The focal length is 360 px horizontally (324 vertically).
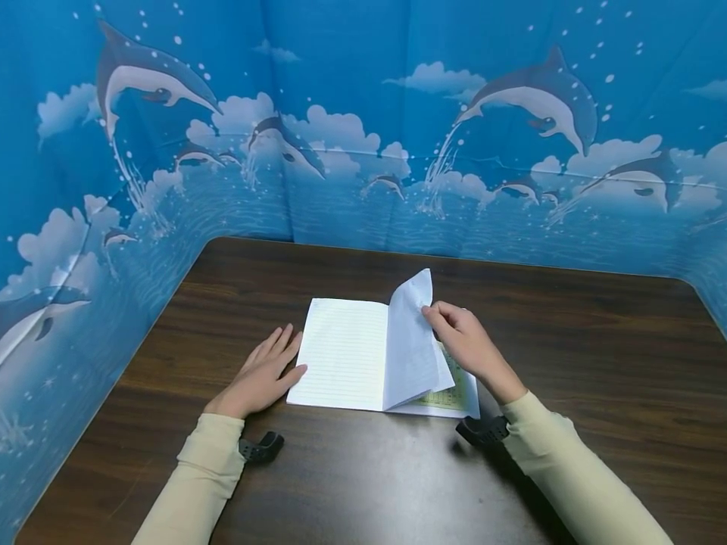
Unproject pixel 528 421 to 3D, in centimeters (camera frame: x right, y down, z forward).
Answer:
(18.5, 18.6, 39.7)

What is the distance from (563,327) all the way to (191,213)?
0.72m

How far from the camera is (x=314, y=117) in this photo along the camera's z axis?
0.54 meters

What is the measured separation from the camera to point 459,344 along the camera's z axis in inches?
17.28

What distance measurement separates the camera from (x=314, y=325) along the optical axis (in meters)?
0.63

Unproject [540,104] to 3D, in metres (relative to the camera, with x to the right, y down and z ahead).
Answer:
(0.242, -0.254, 0.482)

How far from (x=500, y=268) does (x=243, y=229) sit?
56.8 cm

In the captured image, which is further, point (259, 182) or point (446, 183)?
point (259, 182)

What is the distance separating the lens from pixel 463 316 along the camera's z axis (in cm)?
46.5

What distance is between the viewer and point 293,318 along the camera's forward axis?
25.14 inches

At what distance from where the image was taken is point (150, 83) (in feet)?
1.71

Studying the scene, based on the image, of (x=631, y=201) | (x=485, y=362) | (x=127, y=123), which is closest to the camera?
(x=485, y=362)

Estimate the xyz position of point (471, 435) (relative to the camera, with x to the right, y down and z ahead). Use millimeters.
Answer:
(132, 221, 436)

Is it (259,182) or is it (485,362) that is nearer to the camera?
(485,362)

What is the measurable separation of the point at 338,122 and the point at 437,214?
26.0cm

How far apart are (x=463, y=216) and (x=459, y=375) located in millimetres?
317

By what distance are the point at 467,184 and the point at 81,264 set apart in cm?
57.1

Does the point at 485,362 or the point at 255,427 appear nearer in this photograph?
the point at 485,362

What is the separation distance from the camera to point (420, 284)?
549 millimetres

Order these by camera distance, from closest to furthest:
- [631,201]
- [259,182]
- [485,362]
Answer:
[485,362], [631,201], [259,182]

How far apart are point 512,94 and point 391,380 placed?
0.48 metres

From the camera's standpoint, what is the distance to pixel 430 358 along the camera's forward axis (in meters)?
0.45

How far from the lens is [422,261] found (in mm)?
746
